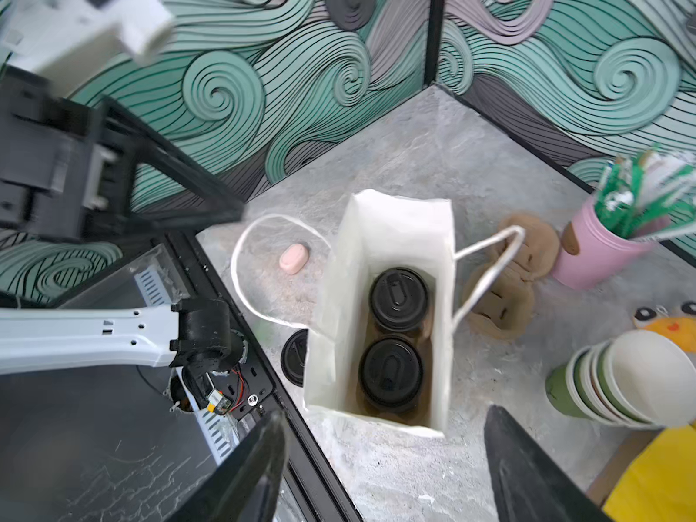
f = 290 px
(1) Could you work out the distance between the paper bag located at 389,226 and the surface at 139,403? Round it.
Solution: ~0.49 meters
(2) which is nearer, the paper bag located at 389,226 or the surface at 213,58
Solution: That's the paper bag located at 389,226.
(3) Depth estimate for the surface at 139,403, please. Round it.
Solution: The camera is 0.53 meters from the surface at 139,403.
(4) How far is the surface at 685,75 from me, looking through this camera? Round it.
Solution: Around 0.39 meters.
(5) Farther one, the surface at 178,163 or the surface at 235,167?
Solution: It's the surface at 235,167.
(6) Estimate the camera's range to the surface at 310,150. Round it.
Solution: Depth: 0.77 meters.
